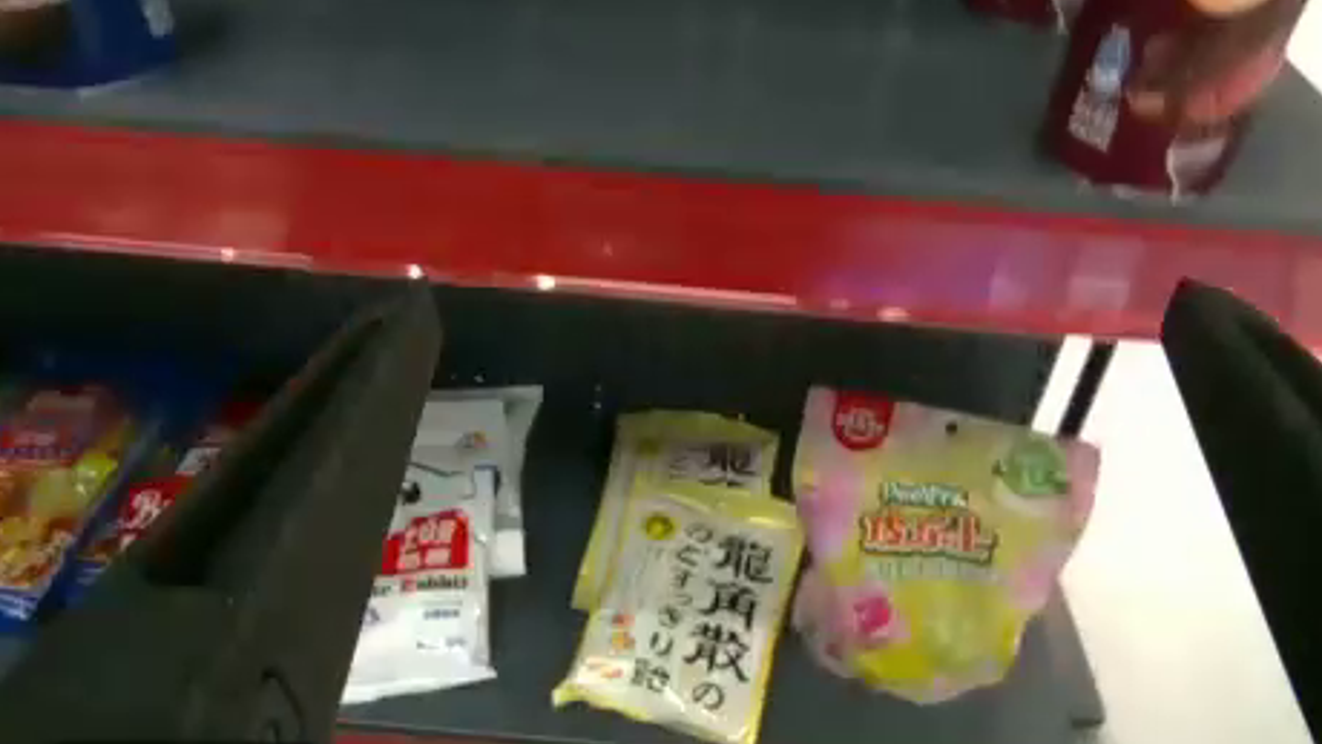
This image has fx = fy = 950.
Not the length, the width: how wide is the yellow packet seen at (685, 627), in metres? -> Roughly 0.123 metres
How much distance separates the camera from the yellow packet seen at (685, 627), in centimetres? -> Roughly 64.1 centimetres
